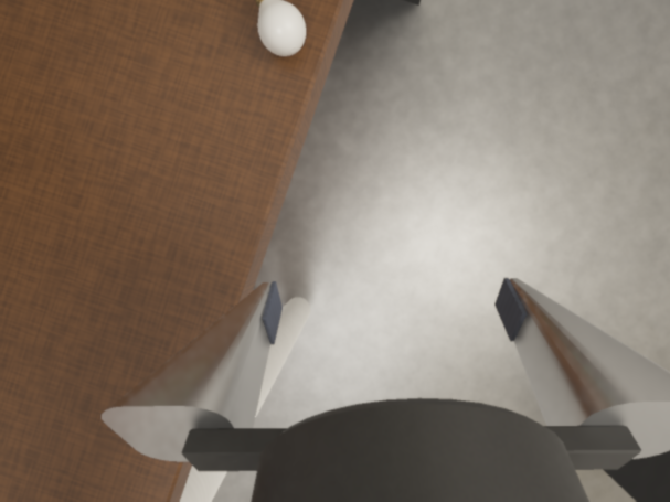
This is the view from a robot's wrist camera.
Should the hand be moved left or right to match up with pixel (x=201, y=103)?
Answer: left
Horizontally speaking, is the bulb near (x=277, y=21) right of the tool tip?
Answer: no
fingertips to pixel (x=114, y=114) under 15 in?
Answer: yes
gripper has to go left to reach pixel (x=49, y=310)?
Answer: yes
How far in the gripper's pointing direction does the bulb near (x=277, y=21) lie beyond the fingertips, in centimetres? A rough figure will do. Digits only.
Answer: 13
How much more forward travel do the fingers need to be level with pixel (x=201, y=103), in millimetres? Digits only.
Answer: 129
